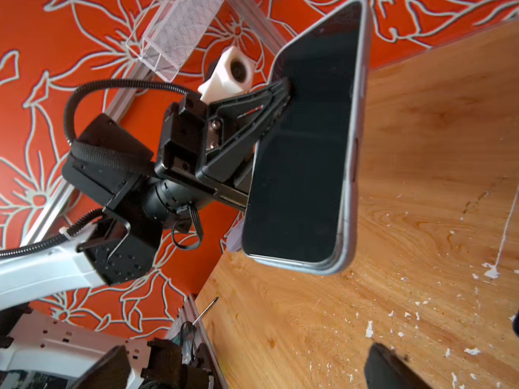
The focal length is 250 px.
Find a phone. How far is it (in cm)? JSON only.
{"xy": [300, 218], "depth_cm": 13.5}
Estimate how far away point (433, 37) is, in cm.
49.5
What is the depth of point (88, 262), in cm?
27.3
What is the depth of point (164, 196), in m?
0.248
